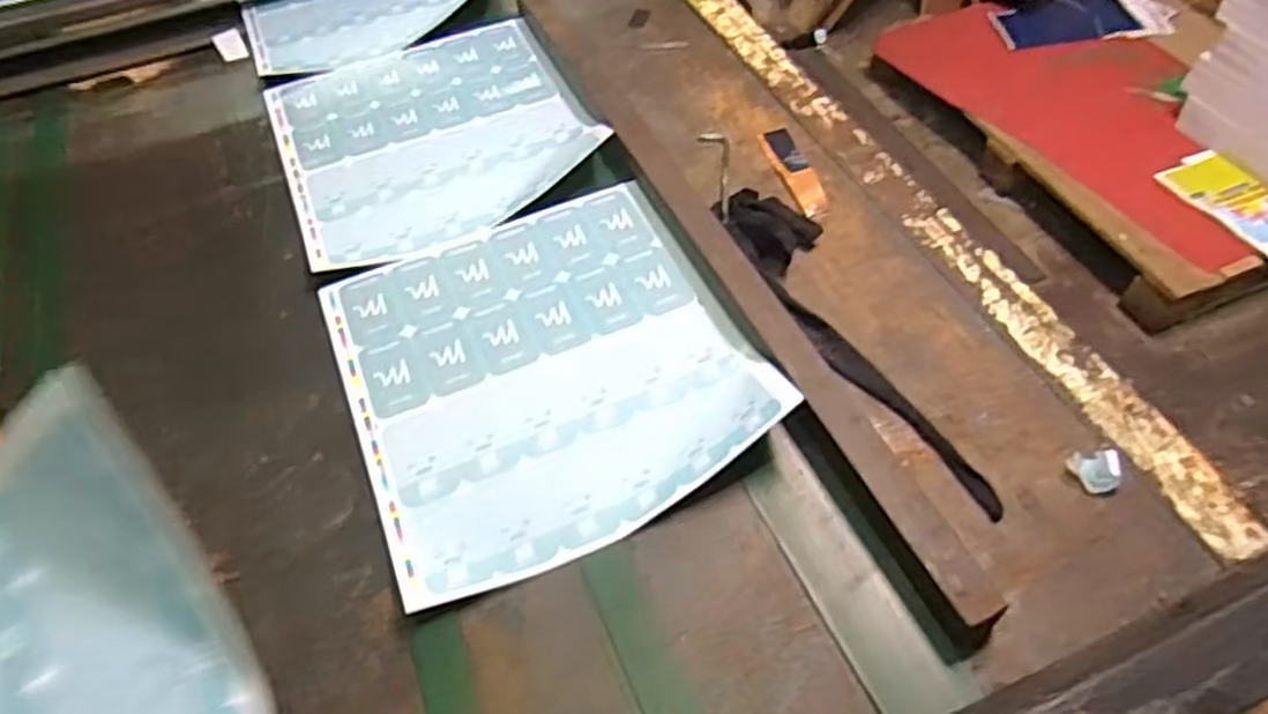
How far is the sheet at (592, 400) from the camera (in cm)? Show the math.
Edge pixels: (386, 544), (804, 396)
True size ≈ 41.5 cm
Apparent size = √((804 - 386)² + (544 - 396)²) = 443 px
Focal length ≈ 820 px
Depth = focal length × true size / apparent size = 820 × 41.5 / 443 = 76.8 cm
